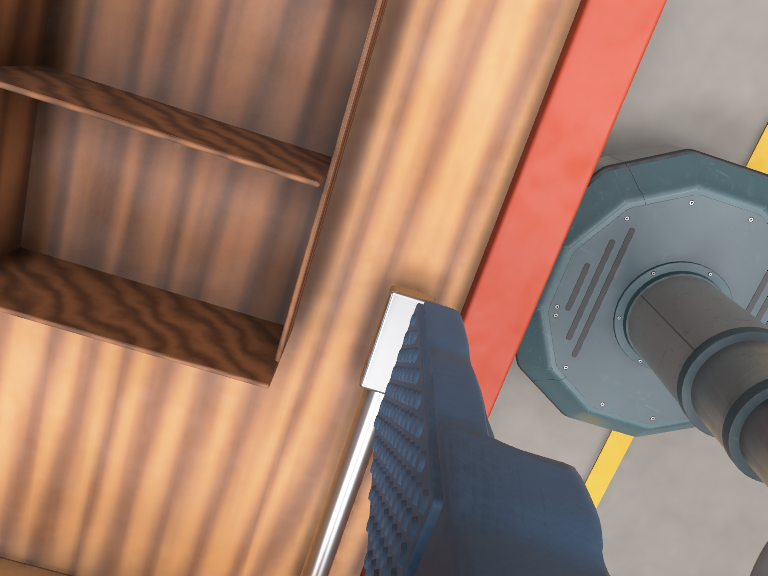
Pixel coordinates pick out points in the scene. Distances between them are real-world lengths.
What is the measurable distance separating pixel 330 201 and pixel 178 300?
0.374 feet

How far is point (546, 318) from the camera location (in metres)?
1.10

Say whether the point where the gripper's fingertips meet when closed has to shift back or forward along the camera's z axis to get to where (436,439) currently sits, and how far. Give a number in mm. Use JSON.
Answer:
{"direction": "back", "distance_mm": 55}

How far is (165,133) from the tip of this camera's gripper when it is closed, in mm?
211

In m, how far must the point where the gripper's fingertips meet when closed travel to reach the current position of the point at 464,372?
0.04

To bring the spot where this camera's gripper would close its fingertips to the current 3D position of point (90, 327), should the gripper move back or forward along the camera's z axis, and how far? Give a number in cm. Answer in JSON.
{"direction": "forward", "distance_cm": 20.2}

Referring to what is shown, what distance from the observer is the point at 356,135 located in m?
0.38

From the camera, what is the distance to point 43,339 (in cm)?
43.1

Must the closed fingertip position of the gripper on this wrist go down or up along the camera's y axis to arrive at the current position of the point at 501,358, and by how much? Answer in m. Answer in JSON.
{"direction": "down", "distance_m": 0.028}

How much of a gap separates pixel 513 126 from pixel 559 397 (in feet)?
2.96

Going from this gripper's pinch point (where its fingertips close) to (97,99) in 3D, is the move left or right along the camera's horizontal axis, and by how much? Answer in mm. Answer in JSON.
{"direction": "left", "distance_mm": 146}

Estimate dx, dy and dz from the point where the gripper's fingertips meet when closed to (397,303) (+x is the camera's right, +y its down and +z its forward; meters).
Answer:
(0.006, -0.007, 0.248)

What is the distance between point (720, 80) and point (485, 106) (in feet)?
3.23

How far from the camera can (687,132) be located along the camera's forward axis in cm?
118.5

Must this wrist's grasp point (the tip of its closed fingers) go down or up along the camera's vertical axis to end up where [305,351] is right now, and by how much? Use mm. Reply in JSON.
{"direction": "down", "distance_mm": 26}

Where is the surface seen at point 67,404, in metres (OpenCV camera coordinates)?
(-0.218, 0.080, 0.448)

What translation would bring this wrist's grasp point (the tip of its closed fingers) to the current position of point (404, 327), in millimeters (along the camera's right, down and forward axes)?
(11, 8, 253)

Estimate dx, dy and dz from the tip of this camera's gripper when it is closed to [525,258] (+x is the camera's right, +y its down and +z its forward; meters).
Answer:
(0.082, -0.034, 0.243)

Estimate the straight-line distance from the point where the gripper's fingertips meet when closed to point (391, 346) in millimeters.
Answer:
259

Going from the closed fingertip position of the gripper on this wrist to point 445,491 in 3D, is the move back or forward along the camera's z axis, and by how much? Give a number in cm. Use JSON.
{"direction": "back", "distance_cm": 6.7}
